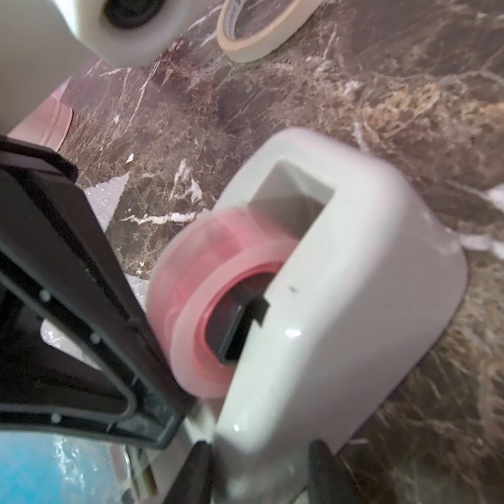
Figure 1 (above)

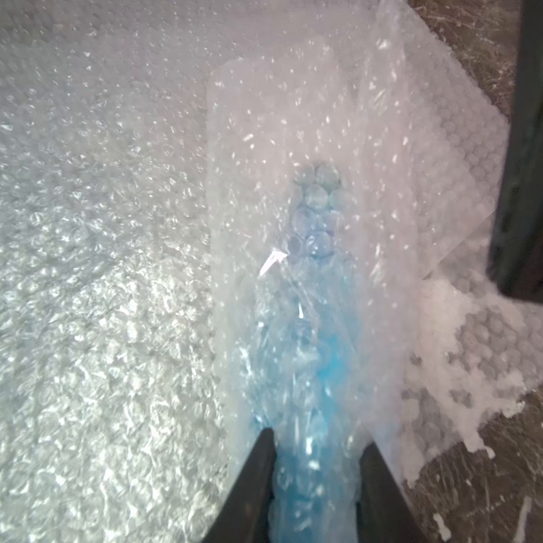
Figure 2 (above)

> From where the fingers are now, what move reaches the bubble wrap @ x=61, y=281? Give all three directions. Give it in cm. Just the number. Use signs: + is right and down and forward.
(-12.6, -1.6, 7.0)
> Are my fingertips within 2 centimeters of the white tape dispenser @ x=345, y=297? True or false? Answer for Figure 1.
false
